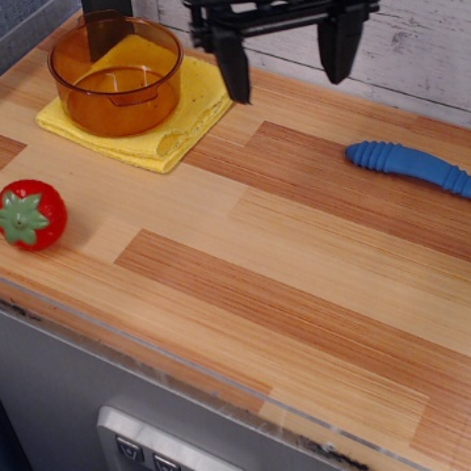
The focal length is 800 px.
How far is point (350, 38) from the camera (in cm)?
42.0
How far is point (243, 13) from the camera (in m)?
0.413
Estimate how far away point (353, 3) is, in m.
0.407
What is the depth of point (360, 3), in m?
0.407
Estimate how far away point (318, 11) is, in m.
0.413
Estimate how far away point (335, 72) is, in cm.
43.7
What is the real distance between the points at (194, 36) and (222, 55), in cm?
1.7
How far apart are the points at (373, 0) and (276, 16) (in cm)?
5.2
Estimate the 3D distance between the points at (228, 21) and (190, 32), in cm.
2.0
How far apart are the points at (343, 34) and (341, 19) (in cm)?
1.0
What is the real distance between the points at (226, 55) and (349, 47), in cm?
6.7
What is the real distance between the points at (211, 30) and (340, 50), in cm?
7.0
